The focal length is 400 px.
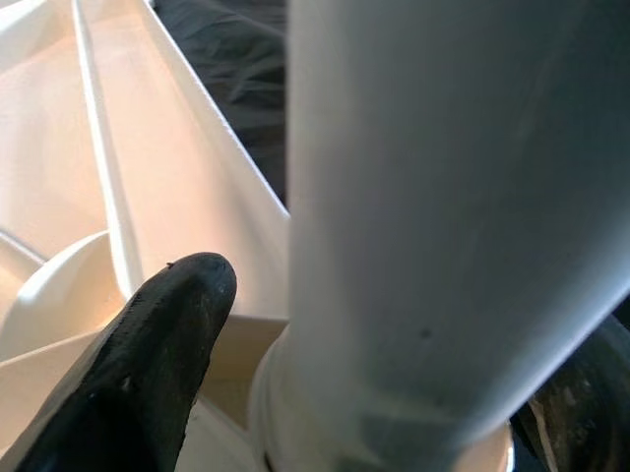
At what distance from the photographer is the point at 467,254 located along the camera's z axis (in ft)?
0.18

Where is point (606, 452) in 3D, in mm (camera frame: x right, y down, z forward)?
(44, 34, 61)

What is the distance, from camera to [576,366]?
0.218ft

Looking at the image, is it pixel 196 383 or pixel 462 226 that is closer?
pixel 462 226

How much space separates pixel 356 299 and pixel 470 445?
2.9cm

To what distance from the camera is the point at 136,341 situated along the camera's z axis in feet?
0.22

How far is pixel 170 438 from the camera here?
6.3 centimetres

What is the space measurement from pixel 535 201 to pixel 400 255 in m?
0.02

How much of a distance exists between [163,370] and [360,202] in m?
0.05

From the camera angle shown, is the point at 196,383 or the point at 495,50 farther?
the point at 196,383

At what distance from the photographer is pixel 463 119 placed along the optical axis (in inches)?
2.34

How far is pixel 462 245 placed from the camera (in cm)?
5.6

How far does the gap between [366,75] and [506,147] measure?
0.04 m

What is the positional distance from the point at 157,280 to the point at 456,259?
0.05 meters

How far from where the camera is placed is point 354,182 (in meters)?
0.07

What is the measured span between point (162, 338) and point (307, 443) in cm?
3.1

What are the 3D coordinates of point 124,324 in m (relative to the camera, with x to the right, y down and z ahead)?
(-0.029, 0.014, 0.061)

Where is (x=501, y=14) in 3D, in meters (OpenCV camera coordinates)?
(0.027, -0.031, 0.057)

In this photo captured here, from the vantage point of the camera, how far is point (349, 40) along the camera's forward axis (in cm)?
8.6

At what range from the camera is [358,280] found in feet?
0.22

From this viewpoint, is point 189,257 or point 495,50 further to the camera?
point 189,257
